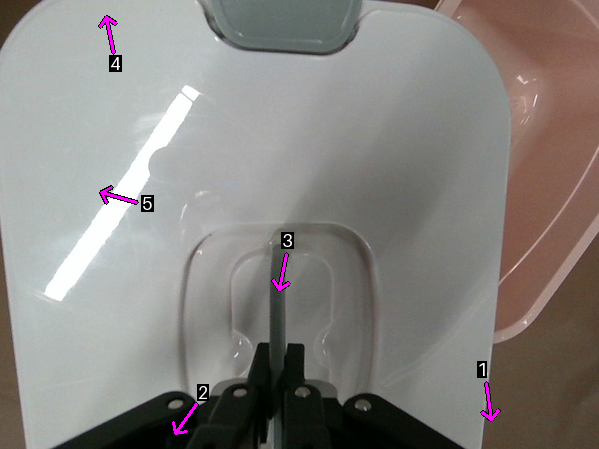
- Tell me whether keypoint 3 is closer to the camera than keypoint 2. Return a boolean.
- false
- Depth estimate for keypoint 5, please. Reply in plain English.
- About 16.0 centimeters from the camera.
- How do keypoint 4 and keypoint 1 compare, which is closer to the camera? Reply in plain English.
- Looks like keypoint 4.
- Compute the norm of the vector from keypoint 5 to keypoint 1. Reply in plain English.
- Around 59.3 centimeters, point to point.
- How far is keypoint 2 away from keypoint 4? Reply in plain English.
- It comes to 15.3 centimeters.
